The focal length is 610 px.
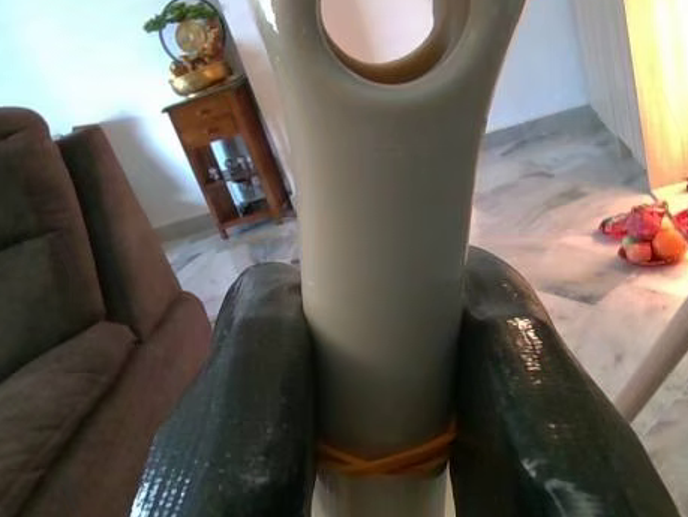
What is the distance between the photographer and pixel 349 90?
6.0 cm

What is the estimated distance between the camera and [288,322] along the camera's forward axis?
0.240 ft

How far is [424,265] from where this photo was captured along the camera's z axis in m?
0.068

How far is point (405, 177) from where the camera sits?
0.064 metres

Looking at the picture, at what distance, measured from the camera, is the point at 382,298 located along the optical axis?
0.231ft

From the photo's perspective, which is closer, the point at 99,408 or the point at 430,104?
the point at 430,104

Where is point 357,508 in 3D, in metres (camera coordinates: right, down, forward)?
(0.002, 0.035, 0.086)

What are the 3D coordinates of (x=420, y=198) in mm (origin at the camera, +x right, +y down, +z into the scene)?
(8, -6, 65)

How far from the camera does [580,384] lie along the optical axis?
6.6 cm

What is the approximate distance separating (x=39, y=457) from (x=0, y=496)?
65mm

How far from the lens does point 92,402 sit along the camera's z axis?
3.055 feet

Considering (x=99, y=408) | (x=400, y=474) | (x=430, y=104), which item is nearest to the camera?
(x=430, y=104)

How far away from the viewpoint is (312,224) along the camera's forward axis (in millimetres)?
77

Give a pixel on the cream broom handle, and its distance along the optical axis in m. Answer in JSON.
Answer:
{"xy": [387, 162], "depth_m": 0.063}

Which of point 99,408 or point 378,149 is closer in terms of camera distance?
point 378,149
